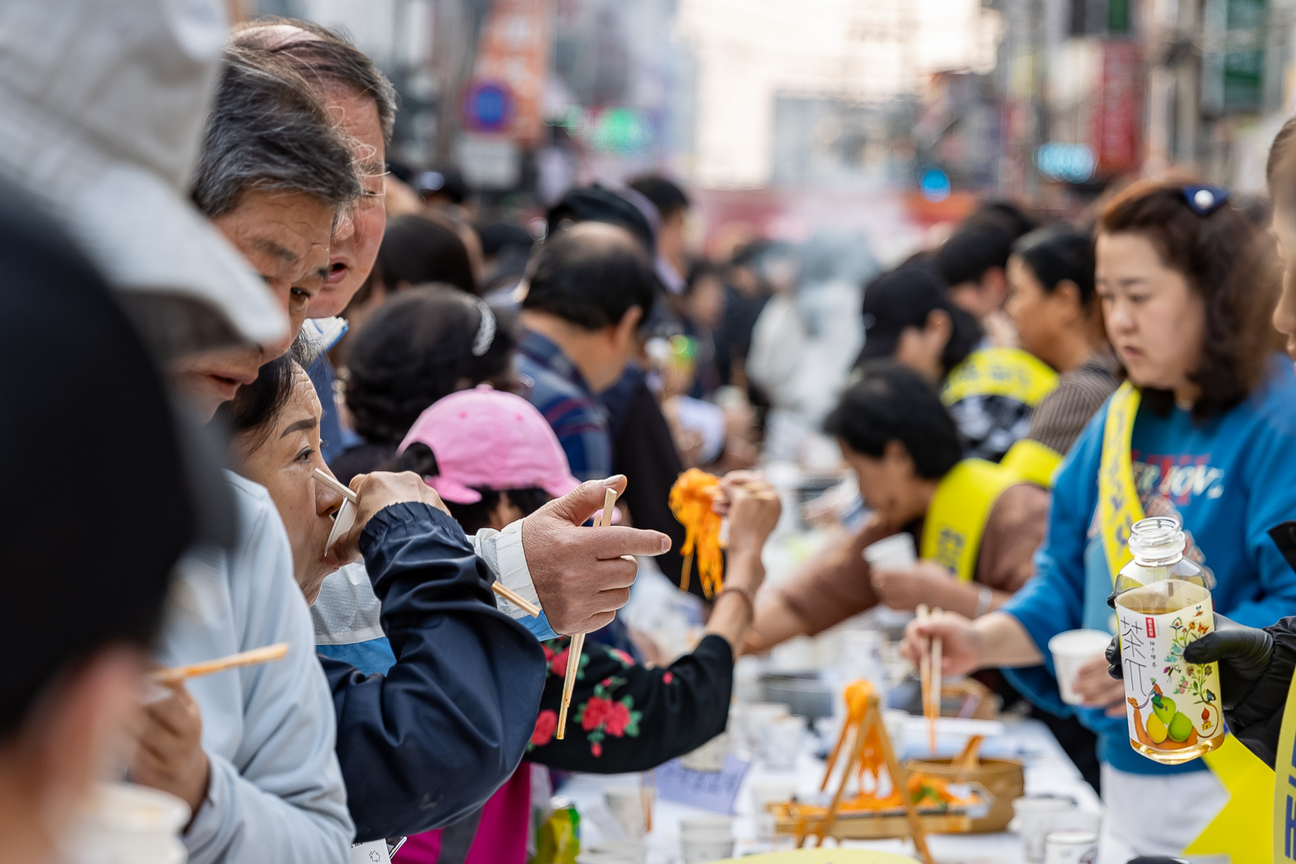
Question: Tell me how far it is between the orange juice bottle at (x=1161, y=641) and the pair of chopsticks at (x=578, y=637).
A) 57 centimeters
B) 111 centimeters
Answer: A

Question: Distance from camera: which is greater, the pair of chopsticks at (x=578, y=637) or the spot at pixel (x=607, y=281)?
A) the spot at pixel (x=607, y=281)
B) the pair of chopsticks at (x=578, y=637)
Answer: A

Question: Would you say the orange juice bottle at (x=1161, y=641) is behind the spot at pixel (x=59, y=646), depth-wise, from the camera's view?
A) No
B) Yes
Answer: B

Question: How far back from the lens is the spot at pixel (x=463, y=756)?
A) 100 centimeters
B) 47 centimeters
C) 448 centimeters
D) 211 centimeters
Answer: D

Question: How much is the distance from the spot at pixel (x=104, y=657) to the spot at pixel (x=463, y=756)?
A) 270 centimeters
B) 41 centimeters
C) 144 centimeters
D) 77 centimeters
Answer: D

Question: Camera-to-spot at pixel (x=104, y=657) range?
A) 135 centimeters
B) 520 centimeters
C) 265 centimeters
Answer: A

